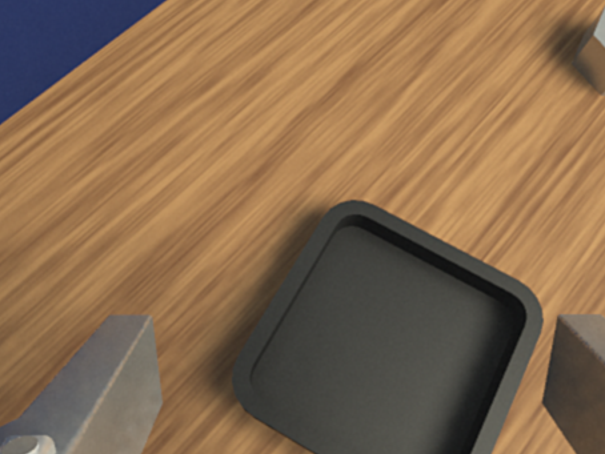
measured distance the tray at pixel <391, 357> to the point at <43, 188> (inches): 6.5
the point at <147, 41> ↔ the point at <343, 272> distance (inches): 5.9
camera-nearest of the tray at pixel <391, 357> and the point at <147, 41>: tray at pixel <391, 357>
